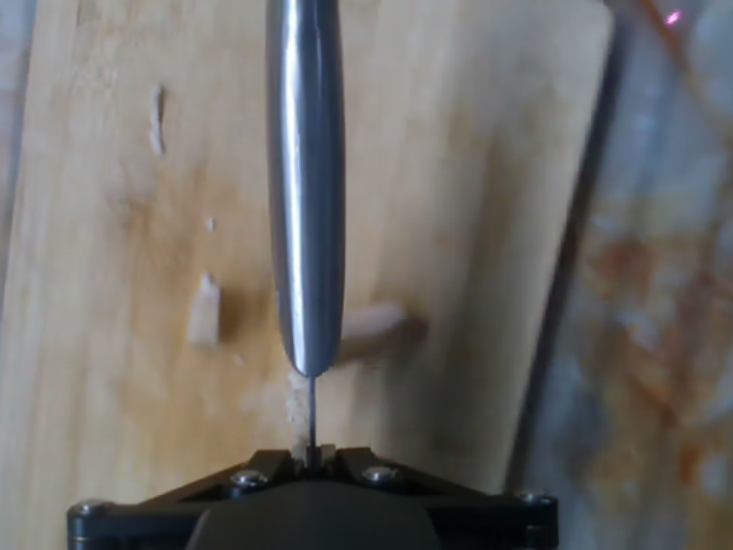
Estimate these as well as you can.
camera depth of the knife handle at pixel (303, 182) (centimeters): 14.4
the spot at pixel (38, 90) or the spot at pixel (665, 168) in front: spot at pixel (38, 90)
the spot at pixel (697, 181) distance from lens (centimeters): 32.9
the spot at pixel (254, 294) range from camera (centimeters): 30.3
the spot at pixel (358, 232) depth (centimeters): 30.2
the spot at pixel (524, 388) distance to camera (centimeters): 32.1
